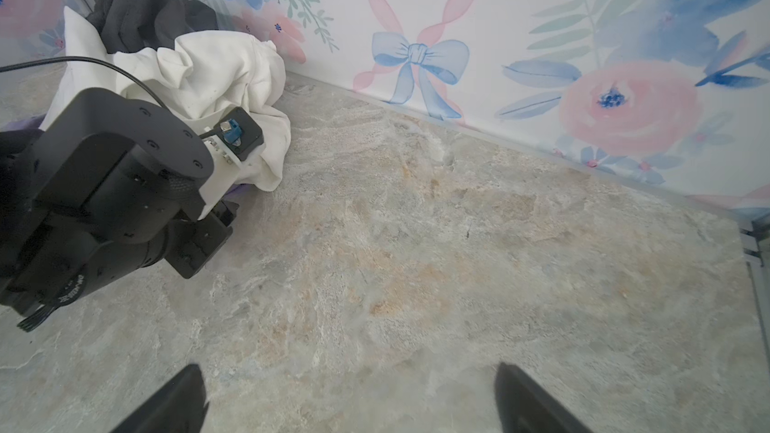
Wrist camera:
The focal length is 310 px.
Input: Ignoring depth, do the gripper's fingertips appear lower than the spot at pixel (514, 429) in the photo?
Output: No
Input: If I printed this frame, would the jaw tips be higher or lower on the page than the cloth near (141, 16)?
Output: Lower
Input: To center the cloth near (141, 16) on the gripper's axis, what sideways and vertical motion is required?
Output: 22.8 centimetres to the left; 11.0 centimetres up
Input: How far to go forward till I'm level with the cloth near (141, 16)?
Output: Roughly 33.4 centimetres
